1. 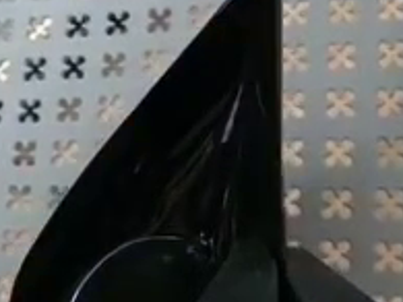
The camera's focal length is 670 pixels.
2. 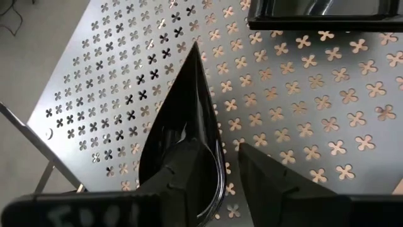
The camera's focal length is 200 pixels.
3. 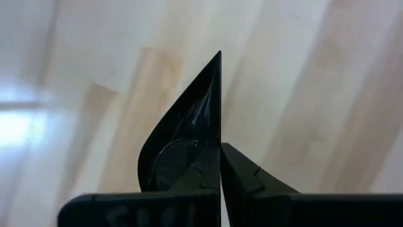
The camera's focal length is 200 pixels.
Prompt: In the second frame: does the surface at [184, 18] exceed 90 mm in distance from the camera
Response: Yes.

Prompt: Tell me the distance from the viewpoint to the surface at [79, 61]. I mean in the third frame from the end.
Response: 184 mm.

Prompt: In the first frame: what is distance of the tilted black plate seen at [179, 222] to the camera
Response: 123 mm.

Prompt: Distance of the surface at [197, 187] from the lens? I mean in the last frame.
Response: 61 mm.

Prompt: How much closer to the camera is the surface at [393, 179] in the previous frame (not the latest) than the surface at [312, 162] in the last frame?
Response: 75 mm.

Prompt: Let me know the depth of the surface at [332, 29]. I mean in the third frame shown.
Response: 155 mm.

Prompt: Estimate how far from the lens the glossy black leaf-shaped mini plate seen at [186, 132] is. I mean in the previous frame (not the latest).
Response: 111 mm.

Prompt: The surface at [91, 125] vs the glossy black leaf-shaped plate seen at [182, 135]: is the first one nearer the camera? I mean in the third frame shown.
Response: No.

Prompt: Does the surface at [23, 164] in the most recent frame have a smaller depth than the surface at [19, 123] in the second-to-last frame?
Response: Yes.

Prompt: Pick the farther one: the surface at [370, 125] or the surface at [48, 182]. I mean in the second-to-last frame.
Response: The surface at [48, 182].

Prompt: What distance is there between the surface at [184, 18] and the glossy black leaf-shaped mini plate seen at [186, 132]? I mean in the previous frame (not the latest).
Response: 81 mm.

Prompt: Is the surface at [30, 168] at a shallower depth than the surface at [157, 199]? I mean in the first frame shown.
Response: No.

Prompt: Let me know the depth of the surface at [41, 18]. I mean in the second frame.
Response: 1770 mm.

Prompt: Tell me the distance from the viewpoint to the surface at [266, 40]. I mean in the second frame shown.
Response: 120 mm.

